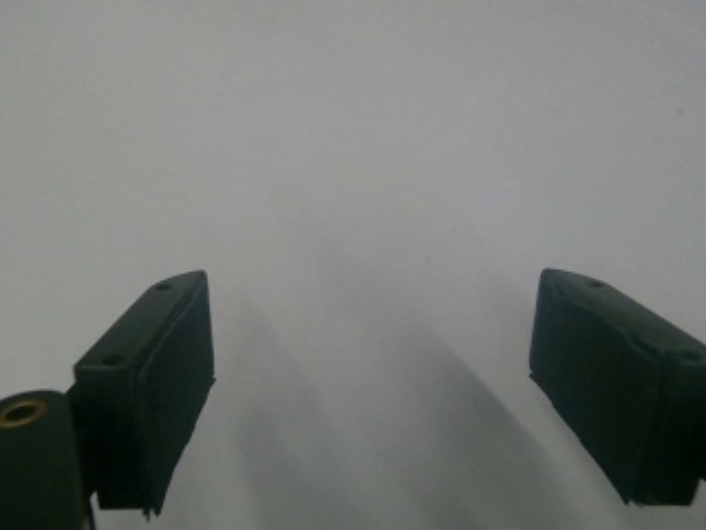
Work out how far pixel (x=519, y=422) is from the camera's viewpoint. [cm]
About 11.4 centimetres.

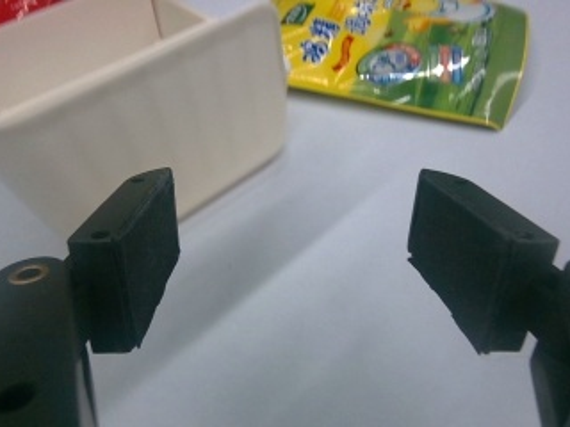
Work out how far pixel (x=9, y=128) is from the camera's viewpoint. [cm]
About 11.4 centimetres.

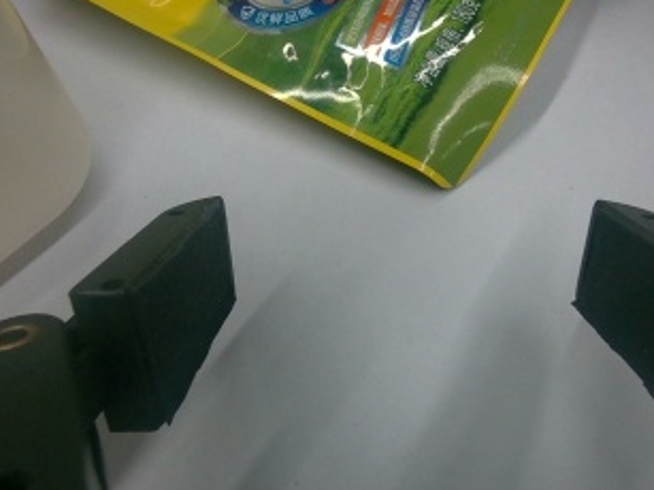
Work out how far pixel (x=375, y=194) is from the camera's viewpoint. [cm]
About 12.6 centimetres.

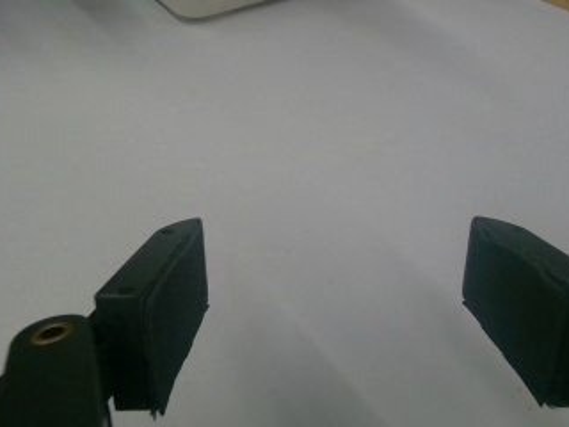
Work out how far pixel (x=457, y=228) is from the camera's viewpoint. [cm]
About 18.1 centimetres.

